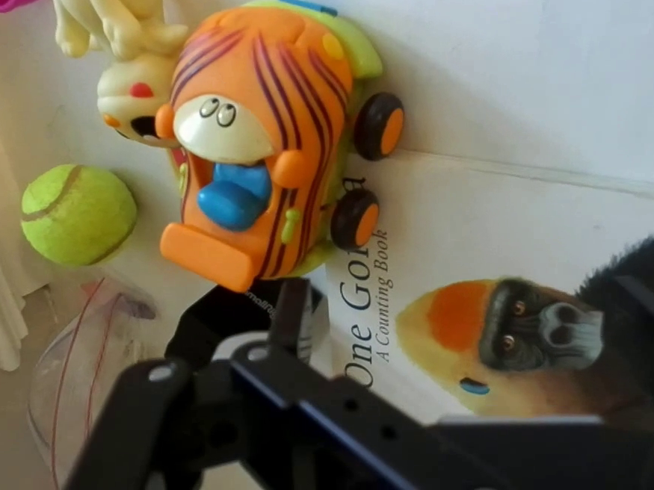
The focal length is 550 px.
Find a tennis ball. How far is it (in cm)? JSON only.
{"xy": [78, 215], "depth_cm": 32.6}
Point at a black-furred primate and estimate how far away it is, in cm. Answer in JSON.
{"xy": [544, 326], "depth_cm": 25.3}
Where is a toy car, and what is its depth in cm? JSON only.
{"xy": [264, 131], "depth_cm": 20.8}
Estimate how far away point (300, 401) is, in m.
0.092
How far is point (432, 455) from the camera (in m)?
0.077
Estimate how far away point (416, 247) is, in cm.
26.6
